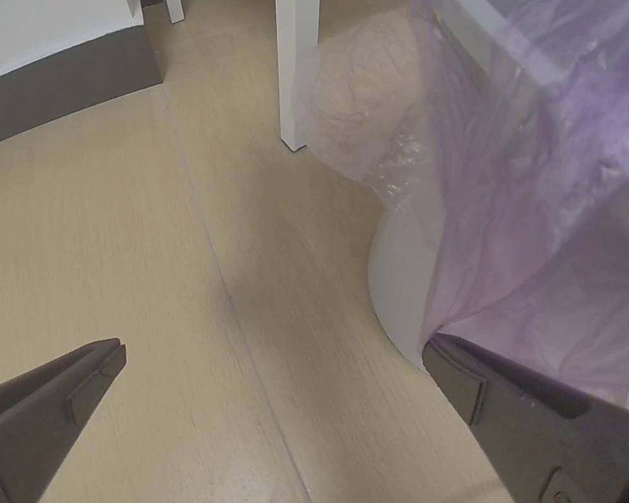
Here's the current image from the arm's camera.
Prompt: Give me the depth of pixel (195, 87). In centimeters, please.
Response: 37.5

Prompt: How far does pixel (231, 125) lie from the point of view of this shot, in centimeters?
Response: 35.2

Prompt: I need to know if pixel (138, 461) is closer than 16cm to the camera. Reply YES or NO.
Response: NO

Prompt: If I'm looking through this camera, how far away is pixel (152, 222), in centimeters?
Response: 29.6

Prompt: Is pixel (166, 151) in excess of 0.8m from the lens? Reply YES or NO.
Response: NO

